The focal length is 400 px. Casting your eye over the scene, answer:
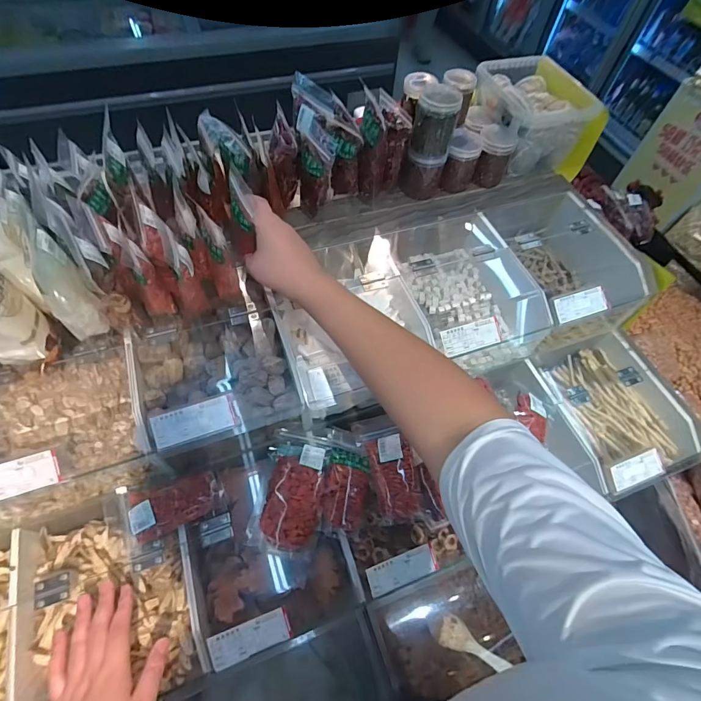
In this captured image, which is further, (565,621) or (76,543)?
(76,543)

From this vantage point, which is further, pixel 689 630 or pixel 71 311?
pixel 71 311

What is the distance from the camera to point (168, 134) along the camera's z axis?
0.563 m

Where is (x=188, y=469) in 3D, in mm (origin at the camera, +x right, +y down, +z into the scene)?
(-228, 169, 571)

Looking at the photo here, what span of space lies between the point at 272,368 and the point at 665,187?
2.403m

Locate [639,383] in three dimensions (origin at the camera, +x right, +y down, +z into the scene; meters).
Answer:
(0.506, 0.057, 0.707)

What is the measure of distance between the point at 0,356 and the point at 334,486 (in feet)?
1.405

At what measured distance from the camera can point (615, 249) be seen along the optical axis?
0.684m

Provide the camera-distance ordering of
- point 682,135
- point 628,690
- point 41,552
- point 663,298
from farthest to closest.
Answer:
point 682,135, point 663,298, point 41,552, point 628,690

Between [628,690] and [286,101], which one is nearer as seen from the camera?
[628,690]

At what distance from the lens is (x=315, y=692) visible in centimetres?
75.8

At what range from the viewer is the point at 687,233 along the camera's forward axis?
2.029 metres

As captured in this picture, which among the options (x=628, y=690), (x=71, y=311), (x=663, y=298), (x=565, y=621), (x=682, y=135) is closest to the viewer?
(x=628, y=690)

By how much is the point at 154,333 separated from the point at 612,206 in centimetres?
111.1

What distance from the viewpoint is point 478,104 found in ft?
2.497

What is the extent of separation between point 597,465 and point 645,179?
7.206 ft

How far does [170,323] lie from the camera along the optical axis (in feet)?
1.812

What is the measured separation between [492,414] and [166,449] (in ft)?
1.236

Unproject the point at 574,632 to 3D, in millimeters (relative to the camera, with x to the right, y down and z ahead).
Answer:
(119, 150, 215)

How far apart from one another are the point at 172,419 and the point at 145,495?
13.8 cm

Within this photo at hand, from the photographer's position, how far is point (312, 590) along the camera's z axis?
20.77 inches

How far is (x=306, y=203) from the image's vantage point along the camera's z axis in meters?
0.645

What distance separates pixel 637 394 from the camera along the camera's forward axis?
71.1 centimetres
